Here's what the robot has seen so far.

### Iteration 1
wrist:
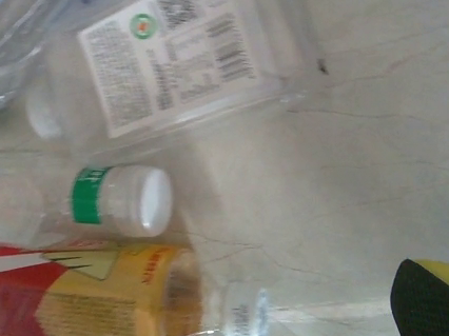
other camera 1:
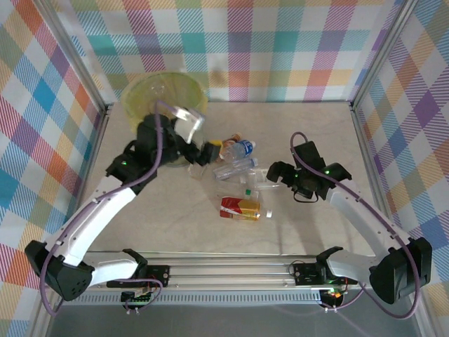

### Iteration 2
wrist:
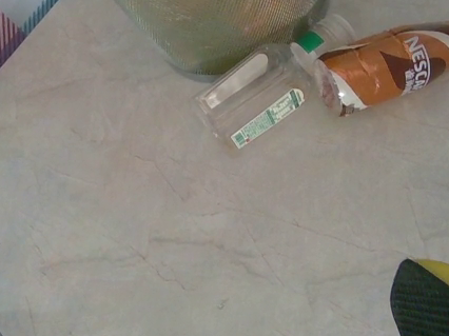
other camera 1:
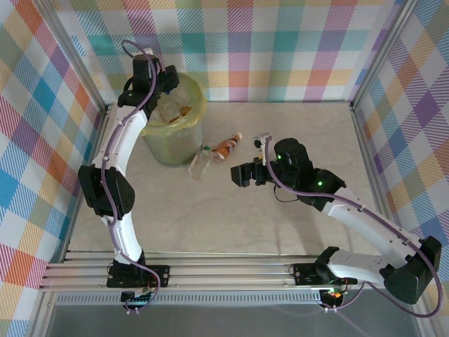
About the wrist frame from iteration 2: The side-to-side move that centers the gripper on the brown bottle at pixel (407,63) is 17.7 centimeters to the right.
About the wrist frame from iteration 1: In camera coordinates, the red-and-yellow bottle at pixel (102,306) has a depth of 21.3 centimeters.
